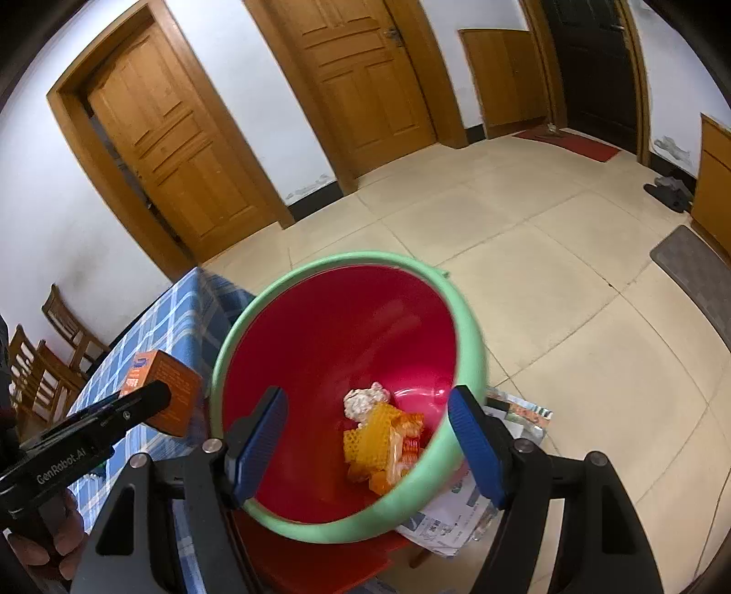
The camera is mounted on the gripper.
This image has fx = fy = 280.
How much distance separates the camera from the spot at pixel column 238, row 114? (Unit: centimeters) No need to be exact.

approximately 112 centimeters

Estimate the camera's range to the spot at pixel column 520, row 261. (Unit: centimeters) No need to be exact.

approximately 86 centimeters

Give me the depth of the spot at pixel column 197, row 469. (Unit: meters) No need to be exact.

approximately 0.06 meters

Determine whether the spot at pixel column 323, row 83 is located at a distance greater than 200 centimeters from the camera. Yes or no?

no

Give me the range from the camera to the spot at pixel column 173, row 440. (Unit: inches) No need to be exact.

approximately 7 inches

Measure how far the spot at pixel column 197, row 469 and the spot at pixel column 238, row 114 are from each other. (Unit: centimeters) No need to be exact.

approximately 170 centimeters

